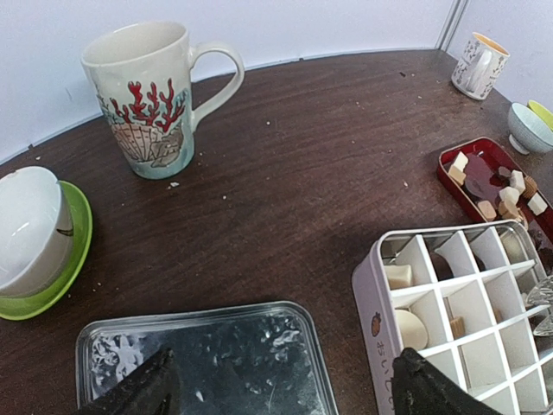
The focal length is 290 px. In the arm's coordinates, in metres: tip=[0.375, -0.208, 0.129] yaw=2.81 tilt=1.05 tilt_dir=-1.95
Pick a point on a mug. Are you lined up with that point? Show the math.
Mug: pixel (139, 65)
Where the gripper would land, going straight down: (272, 383)
Error right in the picture ≈ -0.106 m
Error up in the picture ≈ 0.173 m
Picture right, in the arm's axes = (cos(yaw), sin(yaw)) = (cos(2.81), sin(2.81)) = (-0.946, 0.326)
Picture up, in the arm's axes = (-sin(yaw), cos(yaw)) = (-0.326, -0.946)
Move = error right × picture right + error up × picture up = -0.106 × (-0.946, 0.326) + 0.173 × (-0.326, -0.946) = (0.044, -0.198) m
Goal = tip + move = (0.375, -0.208) + (0.044, -0.198) = (0.419, -0.406) m
Length of the move = √(0.044² + (-0.198)²) = 0.203 m
Lined up (within 0.02 m)? 0.203 ≥ 0.02, so no
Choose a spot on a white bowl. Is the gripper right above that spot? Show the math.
White bowl: pixel (35, 216)
Where the gripper would land, going straight down: (272, 383)
Error right in the picture ≈ -0.231 m
Error up in the picture ≈ 0.107 m
Picture right, in the arm's axes = (cos(yaw), sin(yaw)) = (cos(2.81), sin(2.81)) = (-0.946, 0.326)
Picture up, in the arm's axes = (-sin(yaw), cos(yaw)) = (-0.326, -0.946)
Move = error right × picture right + error up × picture up = -0.231 × (-0.946, 0.326) + 0.107 × (-0.326, -0.946) = (0.184, -0.177) m
Goal = tip + move = (0.375, -0.208) + (0.184, -0.177) = (0.559, -0.385) m
Length of the move = √(0.184² + (-0.177)²) = 0.255 m
Lined up (within 0.02 m)? 0.255 ≥ 0.02, so no
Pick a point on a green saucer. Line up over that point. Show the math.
Green saucer: pixel (79, 203)
Where the gripper would land, going straight down: (272, 383)
Error right in the picture ≈ -0.193 m
Error up in the picture ≈ 0.134 m
Picture right, in the arm's axes = (cos(yaw), sin(yaw)) = (cos(2.81), sin(2.81)) = (-0.946, 0.326)
Picture up, in the arm's axes = (-sin(yaw), cos(yaw)) = (-0.326, -0.946)
Move = error right × picture right + error up × picture up = -0.193 × (-0.946, 0.326) + 0.134 × (-0.326, -0.946) = (0.139, -0.190) m
Goal = tip + move = (0.375, -0.208) + (0.139, -0.190) = (0.514, -0.398) m
Length of the move = √(0.139² + (-0.190)²) = 0.235 m
Lined up before the move (within 0.02 m)? 0.235 ≥ 0.02, so no
